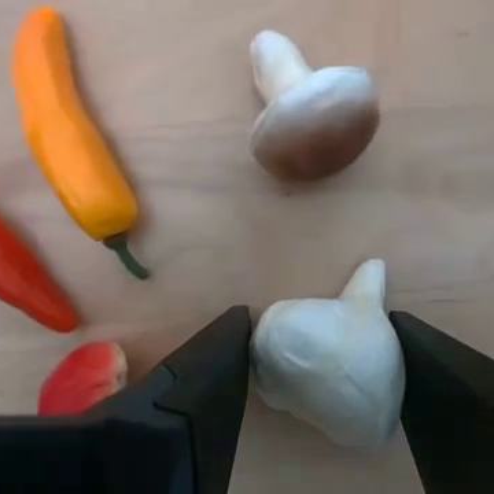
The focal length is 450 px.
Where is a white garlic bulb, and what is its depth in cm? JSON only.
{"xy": [325, 345], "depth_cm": 8.9}
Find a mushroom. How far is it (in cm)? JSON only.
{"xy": [316, 124], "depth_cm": 8.4}
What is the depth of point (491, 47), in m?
0.109
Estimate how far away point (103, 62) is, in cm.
10.6
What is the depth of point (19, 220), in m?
0.107
